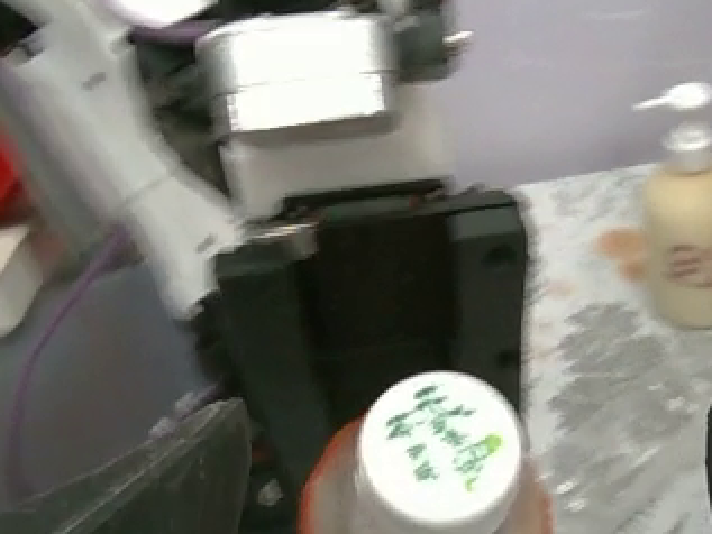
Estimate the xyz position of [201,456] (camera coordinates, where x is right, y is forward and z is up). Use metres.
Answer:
(-0.021, 0.125, -0.026)

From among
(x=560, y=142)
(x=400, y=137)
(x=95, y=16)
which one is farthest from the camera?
(x=560, y=142)

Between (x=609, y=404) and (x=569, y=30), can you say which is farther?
(x=569, y=30)

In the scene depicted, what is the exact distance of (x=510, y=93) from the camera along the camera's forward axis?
2.794ft

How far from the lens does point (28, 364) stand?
864 millimetres

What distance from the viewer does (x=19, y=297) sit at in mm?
934

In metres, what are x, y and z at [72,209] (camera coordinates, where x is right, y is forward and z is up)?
(-0.285, 0.957, 0.057)

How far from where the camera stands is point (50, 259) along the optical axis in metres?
0.997

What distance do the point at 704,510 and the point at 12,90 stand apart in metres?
0.706

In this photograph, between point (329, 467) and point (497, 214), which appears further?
point (497, 214)

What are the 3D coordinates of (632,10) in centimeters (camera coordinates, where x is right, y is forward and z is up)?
(25.3, 78.8, 23.5)

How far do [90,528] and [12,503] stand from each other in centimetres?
70.8

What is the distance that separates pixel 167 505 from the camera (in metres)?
0.112

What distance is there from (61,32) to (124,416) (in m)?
0.360

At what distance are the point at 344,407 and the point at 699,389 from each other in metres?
0.409

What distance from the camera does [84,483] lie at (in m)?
0.109

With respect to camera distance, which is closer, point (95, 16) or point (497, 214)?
point (497, 214)

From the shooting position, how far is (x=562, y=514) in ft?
1.859

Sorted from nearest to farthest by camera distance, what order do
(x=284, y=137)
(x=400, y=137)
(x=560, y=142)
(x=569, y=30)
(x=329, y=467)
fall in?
(x=329, y=467)
(x=284, y=137)
(x=400, y=137)
(x=569, y=30)
(x=560, y=142)

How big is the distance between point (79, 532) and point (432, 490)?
75 millimetres

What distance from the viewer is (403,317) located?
0.885ft

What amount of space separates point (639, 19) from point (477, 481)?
732mm

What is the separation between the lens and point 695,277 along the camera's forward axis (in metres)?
0.620
